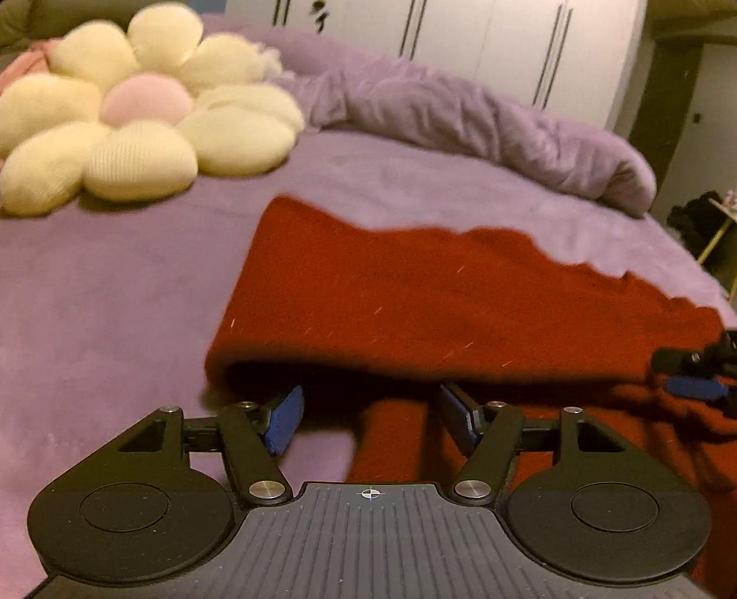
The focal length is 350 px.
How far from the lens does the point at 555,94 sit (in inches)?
60.15

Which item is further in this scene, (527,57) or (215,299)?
(527,57)

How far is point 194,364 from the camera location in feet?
0.61

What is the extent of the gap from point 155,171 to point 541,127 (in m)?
0.81

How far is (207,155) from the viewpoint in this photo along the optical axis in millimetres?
391

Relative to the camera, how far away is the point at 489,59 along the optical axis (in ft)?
4.98

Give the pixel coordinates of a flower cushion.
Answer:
[134,117]

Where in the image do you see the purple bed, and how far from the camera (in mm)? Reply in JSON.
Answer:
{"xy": [111, 299], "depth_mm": 207}

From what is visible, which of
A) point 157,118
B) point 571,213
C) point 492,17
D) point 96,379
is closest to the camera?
point 96,379

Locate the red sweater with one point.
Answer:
(415, 303)

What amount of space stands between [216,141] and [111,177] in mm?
156

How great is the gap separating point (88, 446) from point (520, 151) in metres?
0.83

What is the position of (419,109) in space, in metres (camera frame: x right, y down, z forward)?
(0.110, -0.412, 0.676)

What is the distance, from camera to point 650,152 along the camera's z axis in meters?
2.29

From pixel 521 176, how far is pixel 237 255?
66.3 centimetres

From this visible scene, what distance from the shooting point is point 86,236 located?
0.844 ft

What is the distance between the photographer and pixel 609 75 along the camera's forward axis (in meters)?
1.34

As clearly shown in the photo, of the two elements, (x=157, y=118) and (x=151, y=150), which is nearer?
(x=151, y=150)

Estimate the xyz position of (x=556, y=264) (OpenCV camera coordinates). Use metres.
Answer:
(0.197, -0.037, 0.330)

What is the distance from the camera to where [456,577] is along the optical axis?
3.9 cm
